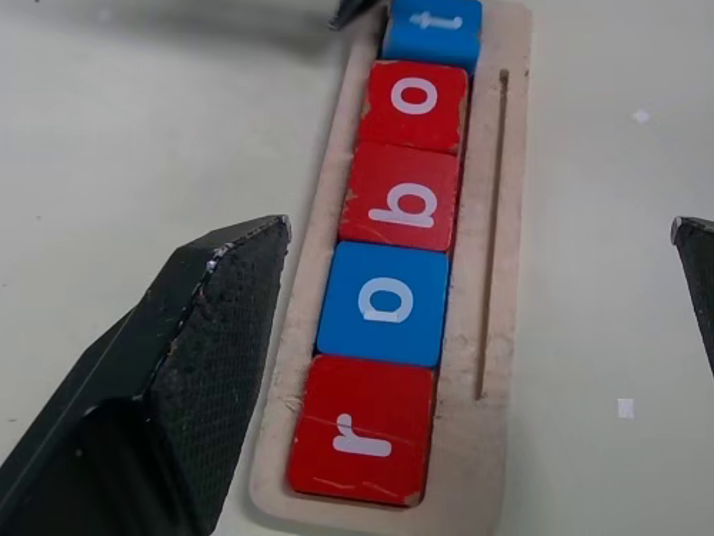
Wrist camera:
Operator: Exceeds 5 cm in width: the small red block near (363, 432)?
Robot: Nope.
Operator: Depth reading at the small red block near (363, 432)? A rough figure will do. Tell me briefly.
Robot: The small red block near (363, 432) sits 13 cm from the camera.
